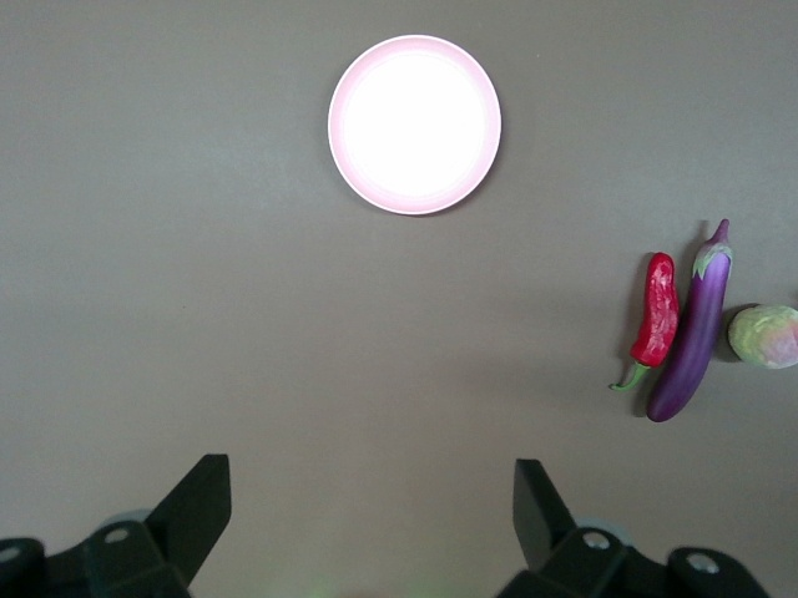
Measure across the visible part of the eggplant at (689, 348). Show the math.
Physical size ≈ 23.4 cm
Opposite edges: (666, 420), (727, 233)
Apparent size = √((727 - 666)² + (420 - 233)²) = 197 px
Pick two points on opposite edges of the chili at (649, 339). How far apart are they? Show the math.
Physical size ≈ 15.4 cm
Opposite edges: (635, 384), (673, 263)
Apparent size = √((673 - 635)² + (384 - 263)²) = 127 px
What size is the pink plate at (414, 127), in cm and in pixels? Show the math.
Physical size ≈ 19.7 cm
Opposite edges: (414, 35), (414, 213)
Apparent size = 213 - 35 = 178 px
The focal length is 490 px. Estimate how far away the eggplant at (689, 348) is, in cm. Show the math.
Depth = focal length × physical size / apparent size = 490 × 23.4 / 197 = 58.2 cm
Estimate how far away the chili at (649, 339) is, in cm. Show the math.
Depth = focal length × physical size / apparent size = 490 × 15.4 / 127 = 59.4 cm
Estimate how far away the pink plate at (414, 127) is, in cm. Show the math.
Depth = focal length × physical size / apparent size = 490 × 19.7 / 178 = 54.2 cm
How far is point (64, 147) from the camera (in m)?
0.602
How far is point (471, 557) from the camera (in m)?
0.655
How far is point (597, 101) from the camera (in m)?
0.559
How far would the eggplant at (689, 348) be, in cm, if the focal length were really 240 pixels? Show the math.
Depth = focal length × physical size / apparent size = 240 × 23.4 / 197 = 28.5 cm
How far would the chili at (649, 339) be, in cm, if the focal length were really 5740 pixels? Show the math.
Depth = focal length × physical size / apparent size = 5740 × 15.4 / 127 = 696.0 cm
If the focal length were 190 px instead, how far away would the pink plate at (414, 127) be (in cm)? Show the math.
Depth = focal length × physical size / apparent size = 190 × 19.7 / 178 = 21.0 cm
